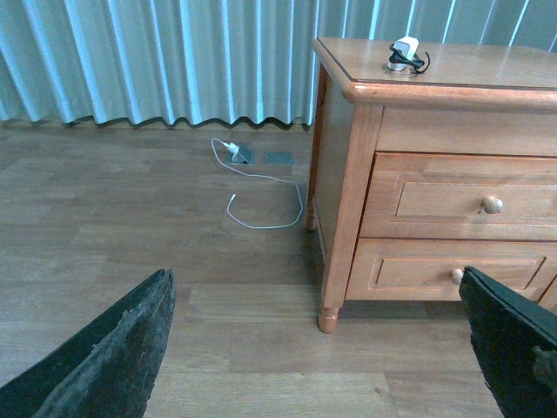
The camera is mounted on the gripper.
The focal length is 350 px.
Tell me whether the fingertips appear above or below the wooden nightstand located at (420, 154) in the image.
below
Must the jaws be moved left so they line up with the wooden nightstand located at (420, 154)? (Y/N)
N
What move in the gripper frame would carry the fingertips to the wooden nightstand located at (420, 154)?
right: 18.8 cm, down: 9.8 cm, forward: 37.7 cm
